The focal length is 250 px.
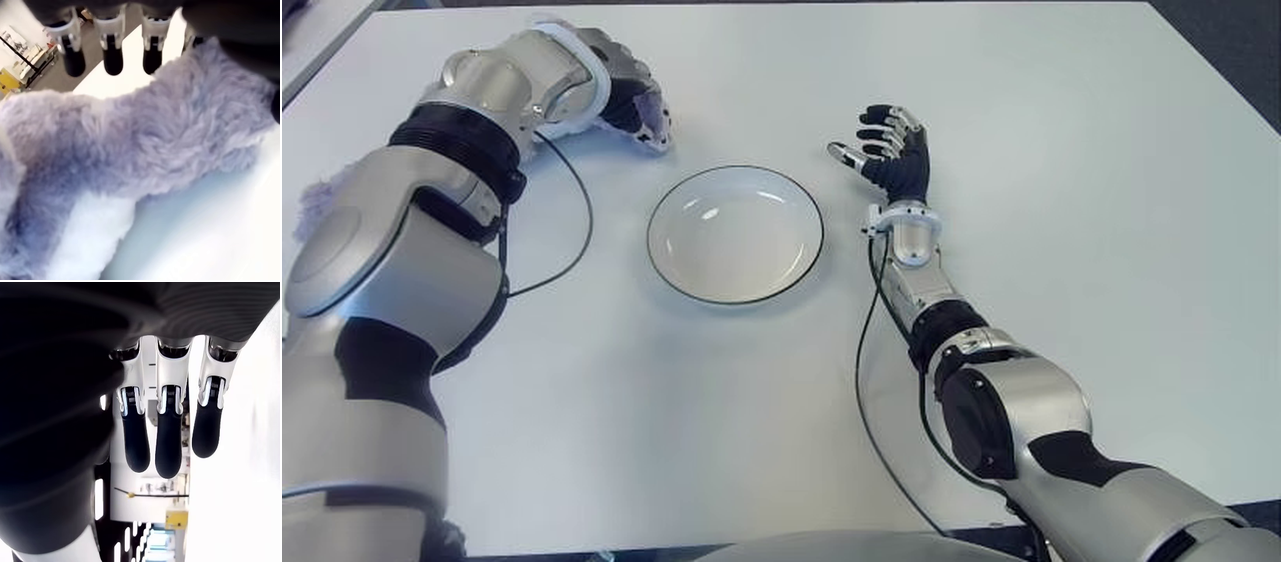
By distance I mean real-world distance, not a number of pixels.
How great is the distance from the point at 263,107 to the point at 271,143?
0.201ft

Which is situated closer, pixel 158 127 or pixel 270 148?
pixel 158 127

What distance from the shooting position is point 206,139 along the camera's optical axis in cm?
12.0

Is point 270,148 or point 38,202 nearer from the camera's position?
point 38,202

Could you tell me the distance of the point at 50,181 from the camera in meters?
0.118

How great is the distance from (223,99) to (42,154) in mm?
97

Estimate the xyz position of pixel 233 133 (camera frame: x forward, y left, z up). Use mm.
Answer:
(122, -49, 3)

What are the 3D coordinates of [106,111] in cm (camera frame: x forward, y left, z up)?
(12.2, 1.7, 1.5)

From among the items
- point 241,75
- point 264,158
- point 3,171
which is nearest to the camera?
point 3,171

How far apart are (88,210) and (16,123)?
62mm

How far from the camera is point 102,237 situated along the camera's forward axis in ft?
0.446

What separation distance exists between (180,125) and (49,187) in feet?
0.241

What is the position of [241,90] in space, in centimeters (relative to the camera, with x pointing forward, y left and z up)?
(11.5, -5.2, 2.5)

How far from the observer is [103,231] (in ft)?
0.442

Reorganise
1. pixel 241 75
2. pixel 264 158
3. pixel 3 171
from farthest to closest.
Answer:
pixel 264 158, pixel 241 75, pixel 3 171

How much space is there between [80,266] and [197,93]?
0.121m

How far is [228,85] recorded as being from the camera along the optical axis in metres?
0.116

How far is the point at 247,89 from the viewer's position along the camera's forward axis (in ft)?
0.375

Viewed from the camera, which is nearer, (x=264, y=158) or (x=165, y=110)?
(x=165, y=110)

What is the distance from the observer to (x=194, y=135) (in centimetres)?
11.8

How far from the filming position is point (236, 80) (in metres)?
0.115

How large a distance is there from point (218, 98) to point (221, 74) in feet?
0.042

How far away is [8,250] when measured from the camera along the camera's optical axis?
103 millimetres
